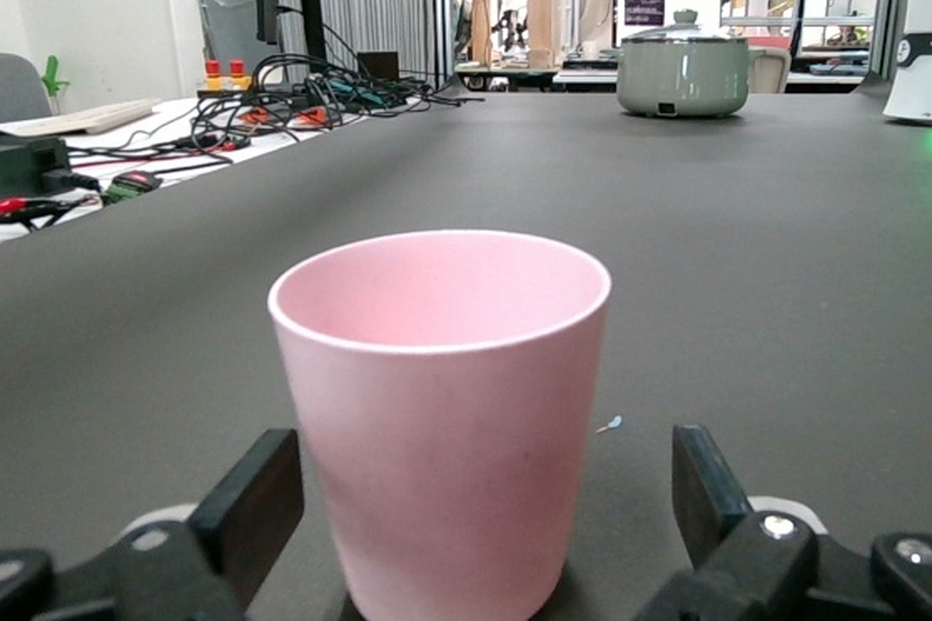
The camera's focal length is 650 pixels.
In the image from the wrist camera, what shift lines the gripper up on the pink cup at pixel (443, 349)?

0.5 cm left and 4.6 cm up to line up with the pink cup at pixel (443, 349).

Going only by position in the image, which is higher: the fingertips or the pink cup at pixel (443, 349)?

The pink cup at pixel (443, 349) is higher in the image.

